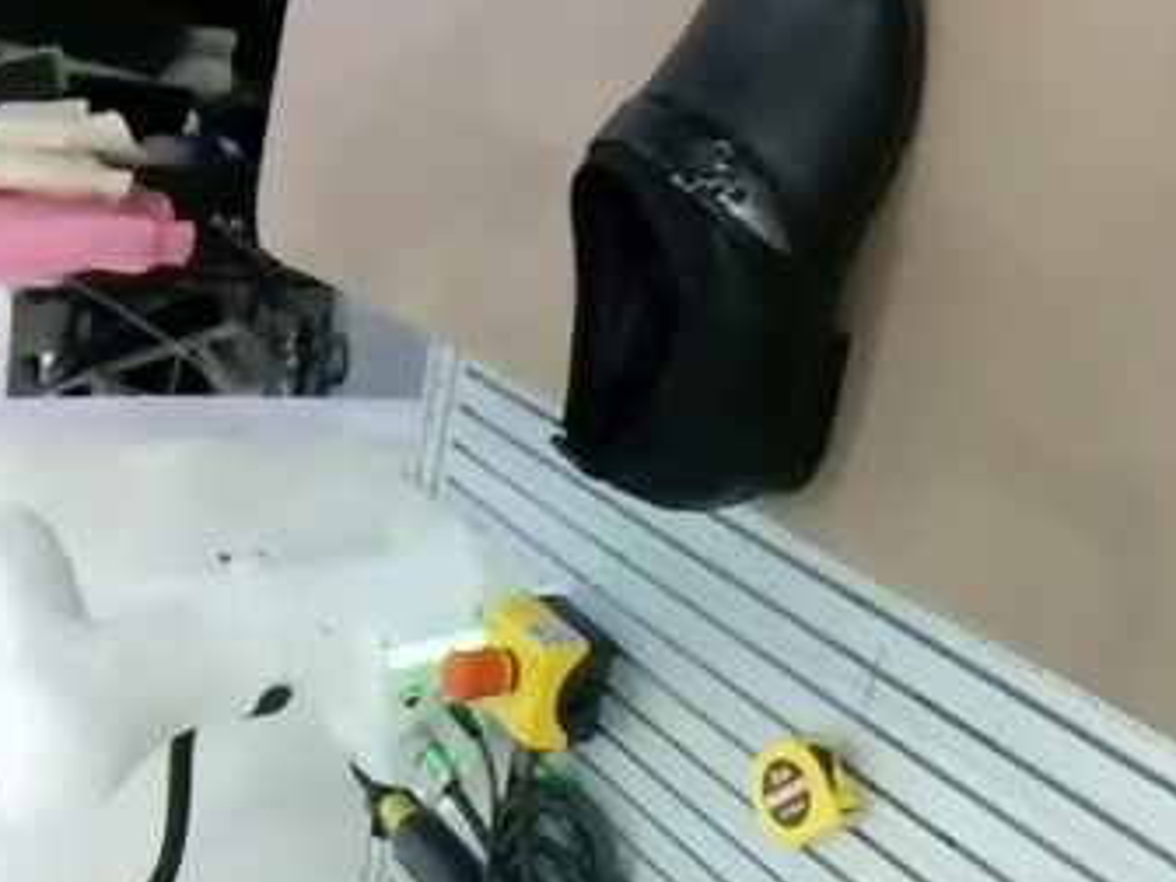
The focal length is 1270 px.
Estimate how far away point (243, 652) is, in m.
0.814
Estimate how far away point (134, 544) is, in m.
1.807
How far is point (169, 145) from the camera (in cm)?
175.3
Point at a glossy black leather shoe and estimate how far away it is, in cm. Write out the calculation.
Location: (736, 180)
Endpoints: (611, 125), (878, 198)
Size in pixels = sqrt((878 - 611)^2 + (198 - 125)^2) = 277 px
Physical size ≈ 10.1 cm
Depth = focal length * physical size / size in pixels = 1270 * 10.1 / 277 = 46.3 cm
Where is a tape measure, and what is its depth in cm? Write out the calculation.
Location: (806, 792)
Endpoints: (781, 748), (824, 835)
Size in pixels = sqrt((824 - 781)^2 + (835 - 748)^2) = 97 px
Physical size ≈ 5.5 cm
Depth = focal length * physical size / size in pixels = 1270 * 5.5 / 97 = 72.0 cm
